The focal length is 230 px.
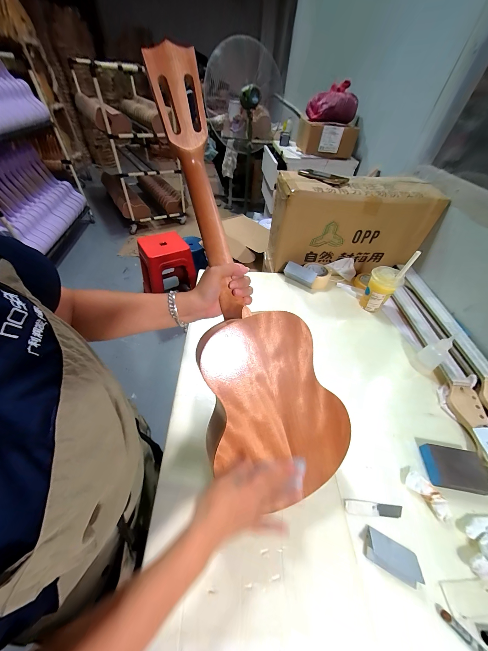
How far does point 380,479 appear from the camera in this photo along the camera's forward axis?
0.432m

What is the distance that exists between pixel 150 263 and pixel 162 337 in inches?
18.92

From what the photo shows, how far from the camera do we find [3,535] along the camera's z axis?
0.131m

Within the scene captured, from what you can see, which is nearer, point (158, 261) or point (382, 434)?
point (382, 434)

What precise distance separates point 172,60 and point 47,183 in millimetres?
2540

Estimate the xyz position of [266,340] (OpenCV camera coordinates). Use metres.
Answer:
(0.033, 0.021, 0.333)

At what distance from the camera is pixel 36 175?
76.89 inches

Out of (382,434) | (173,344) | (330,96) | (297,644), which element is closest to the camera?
(297,644)

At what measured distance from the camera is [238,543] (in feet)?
1.186

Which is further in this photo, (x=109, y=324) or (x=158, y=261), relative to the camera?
(x=158, y=261)

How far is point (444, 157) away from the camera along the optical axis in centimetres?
77.3

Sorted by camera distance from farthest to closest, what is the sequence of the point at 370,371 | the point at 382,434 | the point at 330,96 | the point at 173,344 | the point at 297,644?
the point at 173,344, the point at 330,96, the point at 370,371, the point at 382,434, the point at 297,644

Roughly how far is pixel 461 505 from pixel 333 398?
0.333 m

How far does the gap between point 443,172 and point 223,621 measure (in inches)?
50.62

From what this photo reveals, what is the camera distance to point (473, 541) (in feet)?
1.232

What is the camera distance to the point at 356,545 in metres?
0.368

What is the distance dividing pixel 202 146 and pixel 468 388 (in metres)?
0.752

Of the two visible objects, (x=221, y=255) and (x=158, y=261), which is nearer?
(x=221, y=255)

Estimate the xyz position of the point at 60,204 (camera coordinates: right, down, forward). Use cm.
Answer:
(-166.6, -109.3, 207.6)

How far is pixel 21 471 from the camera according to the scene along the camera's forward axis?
14.7 centimetres

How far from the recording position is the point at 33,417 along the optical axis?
0.164m

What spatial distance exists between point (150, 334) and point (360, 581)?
1480 mm

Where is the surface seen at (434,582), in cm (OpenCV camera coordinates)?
(28.8, 39.0, 34.7)
